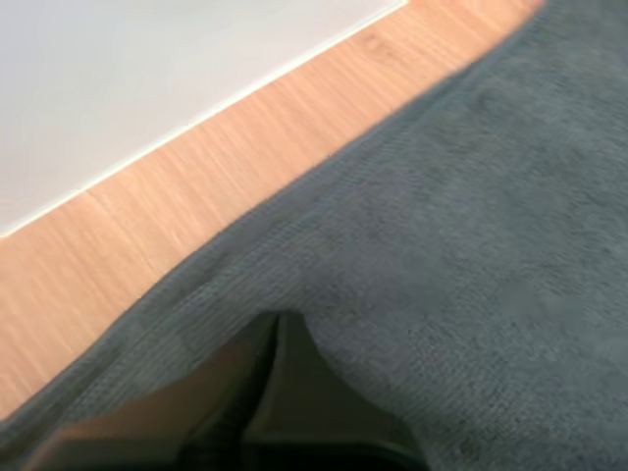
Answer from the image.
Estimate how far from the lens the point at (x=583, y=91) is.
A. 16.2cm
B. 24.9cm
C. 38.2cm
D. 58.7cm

A.

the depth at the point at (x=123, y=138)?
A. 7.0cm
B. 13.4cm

B.

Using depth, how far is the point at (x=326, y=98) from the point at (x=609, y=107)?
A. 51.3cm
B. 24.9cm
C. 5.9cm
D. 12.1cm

D.

